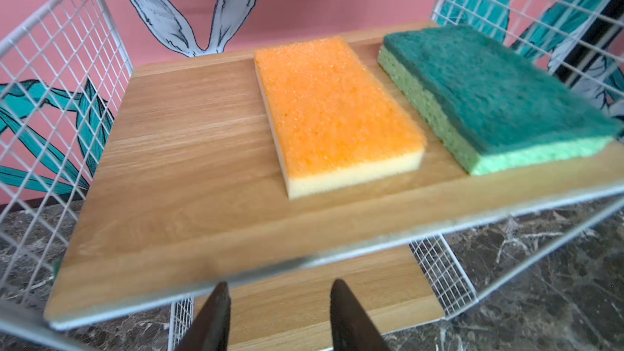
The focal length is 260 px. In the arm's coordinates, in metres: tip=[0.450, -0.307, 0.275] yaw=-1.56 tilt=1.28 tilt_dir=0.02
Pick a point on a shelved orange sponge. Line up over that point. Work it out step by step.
Shelved orange sponge: pixel (347, 137)
Where the gripper would land: (276, 303)
Offset right in the picture ≈ 0.036 m
Offset up in the picture ≈ 0.063 m
Picture right, in the arm's axes = (cos(yaw), sin(yaw)) = (cos(-1.56), sin(-1.56)) = (0.011, -1.000)
Picture up, in the arm's axes = (-sin(yaw), cos(yaw)) = (1.000, 0.011)
Move = offset right × picture right + offset up × picture up = 0.036 × (0.011, -1.000) + 0.063 × (1.000, 0.011) = (0.063, -0.035) m
New position = tip + move = (0.450, -0.307) + (0.063, -0.035) = (0.513, -0.342) m
Length of the move = √(0.063² + (-0.035)²) = 0.072 m
Lined up to begin with (within 0.02 m)? 0.072 ≥ 0.02, so no
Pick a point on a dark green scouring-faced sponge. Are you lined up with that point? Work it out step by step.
Dark green scouring-faced sponge: pixel (504, 115)
Where the gripper would land: (276, 303)
Offset right in the picture ≈ 0.116 m
Offset up in the picture ≈ 0.070 m
Picture right, in the arm's axes = (cos(yaw), sin(yaw)) = (cos(-1.56), sin(-1.56)) = (0.011, -1.000)
Picture up, in the arm's axes = (-sin(yaw), cos(yaw)) = (1.000, 0.011)
Move = offset right × picture right + offset up × picture up = 0.116 × (0.011, -1.000) + 0.070 × (1.000, 0.011) = (0.071, -0.115) m
New position = tip + move = (0.450, -0.307) + (0.071, -0.115) = (0.521, -0.422) m
Length of the move = √(0.071² + (-0.115)²) = 0.135 m
Lined up (within 0.02 m)? 0.135 ≥ 0.02, so no
